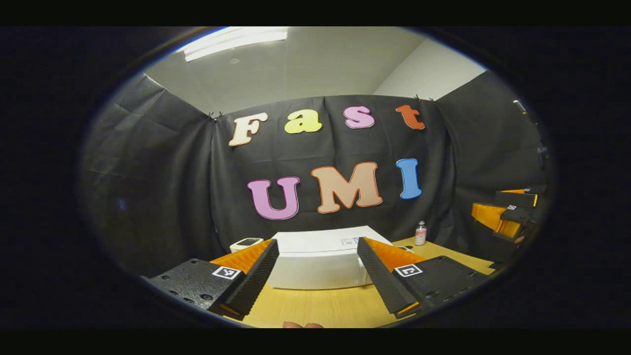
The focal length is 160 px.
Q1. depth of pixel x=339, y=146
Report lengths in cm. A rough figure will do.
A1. 84 cm.

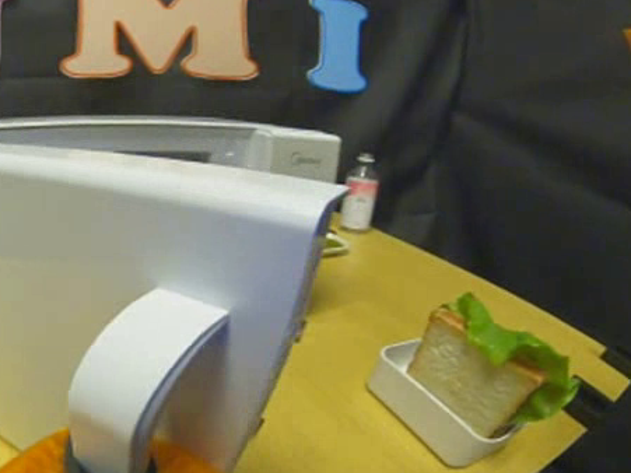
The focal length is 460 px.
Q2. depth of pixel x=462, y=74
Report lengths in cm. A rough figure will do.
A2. 103 cm.

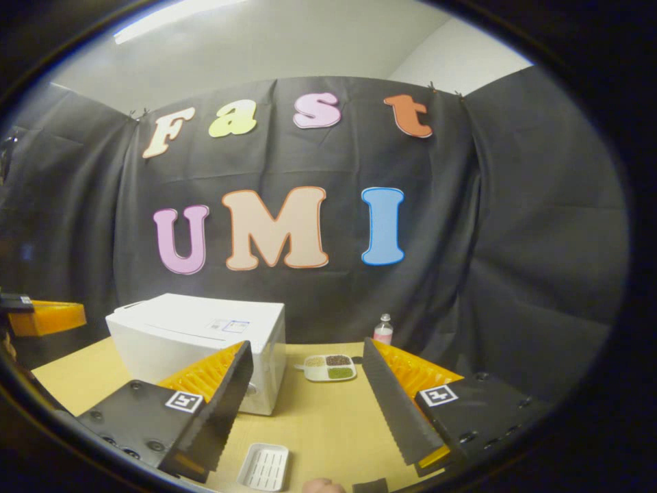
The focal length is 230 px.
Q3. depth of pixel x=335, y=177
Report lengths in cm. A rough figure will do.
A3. 75 cm.

